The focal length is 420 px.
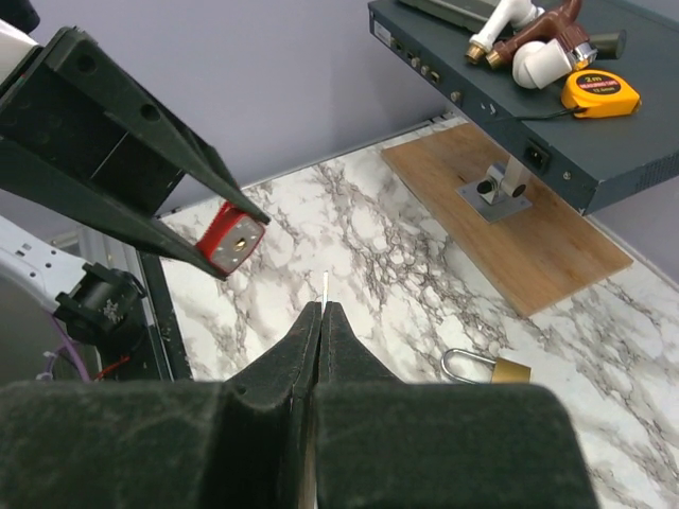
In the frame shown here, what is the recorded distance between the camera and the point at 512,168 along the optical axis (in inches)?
26.06

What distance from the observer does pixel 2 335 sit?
2.066ft

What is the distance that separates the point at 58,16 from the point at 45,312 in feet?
1.419

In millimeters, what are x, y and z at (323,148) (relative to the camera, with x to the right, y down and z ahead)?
(-42, -236, 911)

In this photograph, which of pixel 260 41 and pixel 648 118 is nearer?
pixel 648 118

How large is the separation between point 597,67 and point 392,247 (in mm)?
379

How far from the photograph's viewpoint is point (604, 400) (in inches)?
21.09

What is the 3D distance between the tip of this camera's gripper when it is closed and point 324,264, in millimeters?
547

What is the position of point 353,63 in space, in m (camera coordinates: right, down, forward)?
(0.022, -0.375, 0.803)

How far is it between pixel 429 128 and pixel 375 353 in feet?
1.839

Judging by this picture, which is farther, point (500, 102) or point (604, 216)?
point (604, 216)

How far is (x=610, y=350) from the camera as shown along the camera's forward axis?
0.579 m

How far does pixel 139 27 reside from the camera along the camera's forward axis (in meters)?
0.600

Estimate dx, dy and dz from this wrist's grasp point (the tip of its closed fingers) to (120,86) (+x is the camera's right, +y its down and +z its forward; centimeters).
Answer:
(-10.1, -10.2, 5.0)

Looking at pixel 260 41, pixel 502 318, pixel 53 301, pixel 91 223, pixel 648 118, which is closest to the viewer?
pixel 91 223

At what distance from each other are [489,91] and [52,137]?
399 mm

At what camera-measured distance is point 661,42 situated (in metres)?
0.477

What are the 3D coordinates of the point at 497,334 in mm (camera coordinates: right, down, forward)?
(224, 113, 601)

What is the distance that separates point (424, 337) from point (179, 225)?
0.484m

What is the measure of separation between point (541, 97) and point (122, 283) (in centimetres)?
53.8

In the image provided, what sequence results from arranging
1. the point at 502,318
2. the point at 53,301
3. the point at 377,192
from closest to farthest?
1. the point at 53,301
2. the point at 502,318
3. the point at 377,192

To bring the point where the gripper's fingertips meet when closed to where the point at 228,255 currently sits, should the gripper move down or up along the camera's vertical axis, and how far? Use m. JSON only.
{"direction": "up", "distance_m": 0.021}

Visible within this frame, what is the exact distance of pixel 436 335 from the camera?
1.985ft

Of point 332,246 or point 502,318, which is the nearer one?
point 502,318

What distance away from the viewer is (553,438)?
0.031 m

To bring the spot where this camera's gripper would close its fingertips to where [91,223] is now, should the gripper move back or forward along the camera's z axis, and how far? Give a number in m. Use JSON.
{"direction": "forward", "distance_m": 0.060}

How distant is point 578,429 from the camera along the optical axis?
514 millimetres
